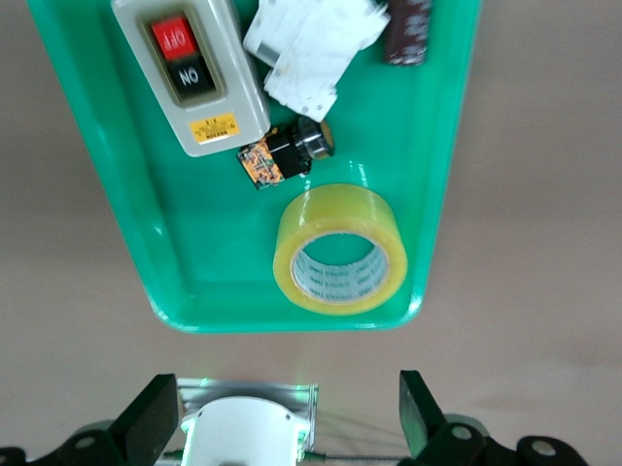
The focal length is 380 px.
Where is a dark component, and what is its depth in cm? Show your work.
Pixel: (408, 34)
Edges: (386, 30), (426, 33)
Span in pixels = √((426 - 386)² + (33 - 30)²) = 40 px
Real span ≈ 2.4 cm
Distance = focal length · real span / span in pixels = 380 · 2.4 / 40 = 22.8 cm
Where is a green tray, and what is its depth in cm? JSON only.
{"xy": [224, 243], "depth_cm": 35.8}
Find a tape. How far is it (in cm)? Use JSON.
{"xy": [339, 249], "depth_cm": 36.5}
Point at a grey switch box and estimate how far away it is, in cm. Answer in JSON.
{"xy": [190, 73], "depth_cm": 21.7}
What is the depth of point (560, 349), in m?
0.459
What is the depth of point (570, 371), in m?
0.488
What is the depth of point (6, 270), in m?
0.383
